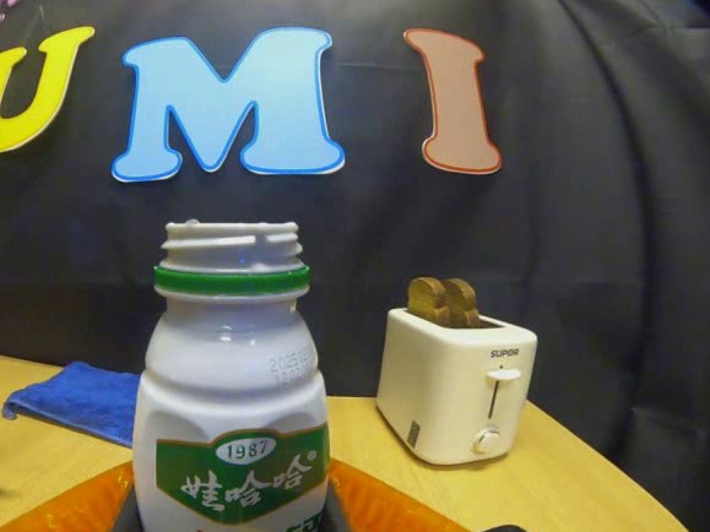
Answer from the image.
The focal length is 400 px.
closest between the white toaster seen at x=456, y=387 and pixel x=407, y=172 ... The white toaster seen at x=456, y=387.
the white bottle seen at x=233, y=429 / pixel x=223, y=449 distance ... 0.6 cm.
range to pixel x=19, y=150 ... 46.5 cm.
measured depth of the white bottle seen at x=233, y=429 ... 7.0 cm.
pixel x=223, y=449 distance to camera ... 6.9 cm.
pixel x=466, y=324 z-depth ... 43.1 cm.
